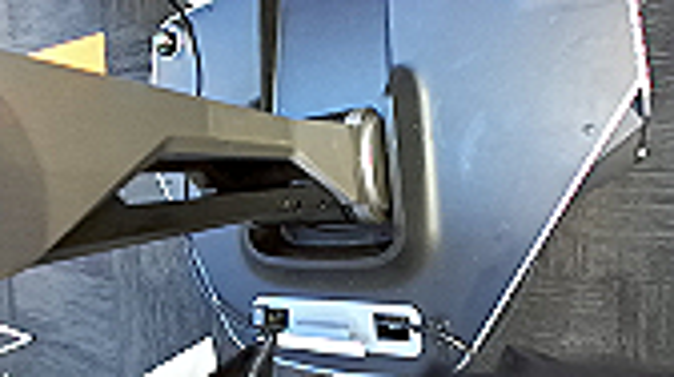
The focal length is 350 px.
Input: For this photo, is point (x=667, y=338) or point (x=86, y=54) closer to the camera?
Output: Measured from the camera, the closer of point (x=667, y=338) and point (x=86, y=54) is point (x=667, y=338).
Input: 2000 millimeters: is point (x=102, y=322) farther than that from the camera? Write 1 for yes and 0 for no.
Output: 0
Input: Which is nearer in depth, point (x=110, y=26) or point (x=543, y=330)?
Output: When point (x=110, y=26) and point (x=543, y=330) are compared by distance to the camera, the closer is point (x=543, y=330).
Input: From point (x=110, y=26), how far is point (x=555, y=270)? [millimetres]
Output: Measured in 3D, the distance from point (x=110, y=26) to point (x=555, y=270) is 1270 millimeters.
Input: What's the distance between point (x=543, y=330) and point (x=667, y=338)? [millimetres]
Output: The vector from point (x=543, y=330) to point (x=667, y=338) has a length of 163 millimeters.
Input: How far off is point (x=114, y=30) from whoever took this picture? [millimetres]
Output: Looking through the camera, point (x=114, y=30) is about 1013 millimeters away.
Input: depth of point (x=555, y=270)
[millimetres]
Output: From the lens, point (x=555, y=270) is about 583 millimeters away.
